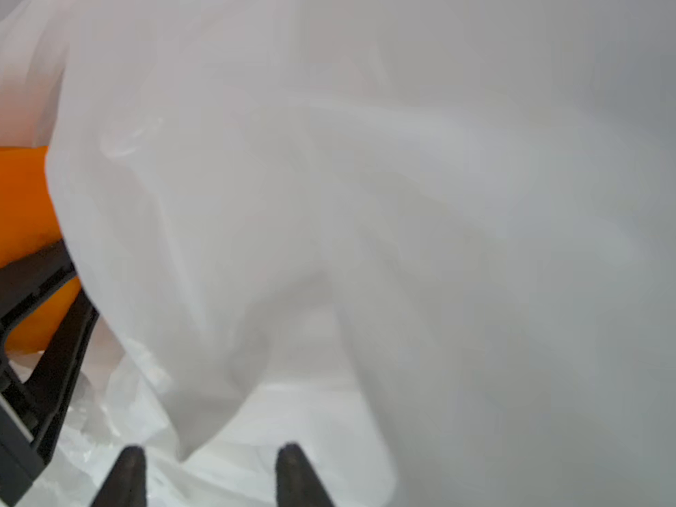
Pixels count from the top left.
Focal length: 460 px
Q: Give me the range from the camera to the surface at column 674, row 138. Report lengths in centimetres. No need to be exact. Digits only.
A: 14
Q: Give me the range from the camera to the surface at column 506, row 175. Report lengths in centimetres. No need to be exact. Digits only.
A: 15
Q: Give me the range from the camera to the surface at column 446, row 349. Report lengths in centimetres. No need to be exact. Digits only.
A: 17
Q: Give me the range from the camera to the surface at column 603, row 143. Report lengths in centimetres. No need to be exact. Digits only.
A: 14
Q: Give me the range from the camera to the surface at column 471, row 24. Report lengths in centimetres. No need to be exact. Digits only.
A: 14
